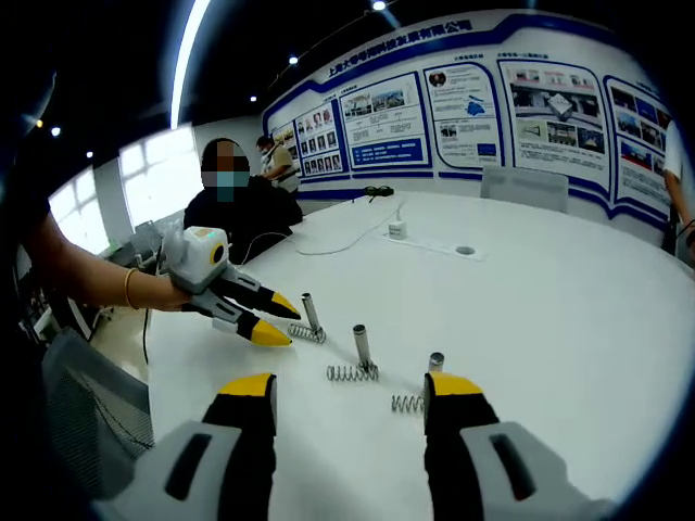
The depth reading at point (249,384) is 3.3 inches.
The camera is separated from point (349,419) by 6.8 inches.
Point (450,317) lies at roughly 10.7 inches from the camera.
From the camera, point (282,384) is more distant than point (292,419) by 1.6 inches.
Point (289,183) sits 97.7 inches from the camera.
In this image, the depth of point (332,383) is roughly 8.4 inches.
